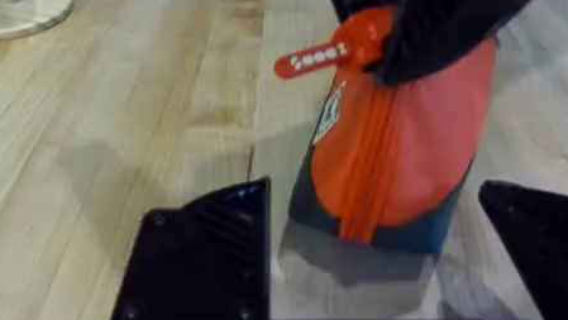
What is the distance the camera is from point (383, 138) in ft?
0.610

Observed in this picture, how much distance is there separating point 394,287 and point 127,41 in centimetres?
28.7

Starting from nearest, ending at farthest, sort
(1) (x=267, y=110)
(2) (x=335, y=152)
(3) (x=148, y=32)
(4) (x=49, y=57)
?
(2) (x=335, y=152) < (1) (x=267, y=110) < (4) (x=49, y=57) < (3) (x=148, y=32)

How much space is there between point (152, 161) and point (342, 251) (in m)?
0.129

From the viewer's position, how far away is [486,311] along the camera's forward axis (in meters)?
0.228

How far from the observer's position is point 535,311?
230mm

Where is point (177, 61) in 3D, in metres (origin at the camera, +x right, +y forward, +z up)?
(-0.084, 0.364, 0.078)

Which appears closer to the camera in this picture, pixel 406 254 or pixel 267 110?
pixel 406 254

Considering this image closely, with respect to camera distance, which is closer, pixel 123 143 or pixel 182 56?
pixel 123 143

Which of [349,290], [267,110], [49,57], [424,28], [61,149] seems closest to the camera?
[424,28]

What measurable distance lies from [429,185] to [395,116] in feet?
0.122

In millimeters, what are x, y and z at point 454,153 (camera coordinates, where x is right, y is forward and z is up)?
(74, 201, 3)

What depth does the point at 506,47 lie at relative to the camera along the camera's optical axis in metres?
0.410

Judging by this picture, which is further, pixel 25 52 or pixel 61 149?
pixel 25 52

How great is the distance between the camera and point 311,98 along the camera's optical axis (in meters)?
0.341

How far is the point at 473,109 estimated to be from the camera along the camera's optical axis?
201 millimetres

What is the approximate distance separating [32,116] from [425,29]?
269 mm

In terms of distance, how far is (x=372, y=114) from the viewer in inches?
7.28

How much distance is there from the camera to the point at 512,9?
125 mm

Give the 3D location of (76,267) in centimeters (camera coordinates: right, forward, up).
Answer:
(-10.5, 23.0, -5.4)

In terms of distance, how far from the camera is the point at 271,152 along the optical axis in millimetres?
298

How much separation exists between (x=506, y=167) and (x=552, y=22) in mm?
231

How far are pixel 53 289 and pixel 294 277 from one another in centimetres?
11.8
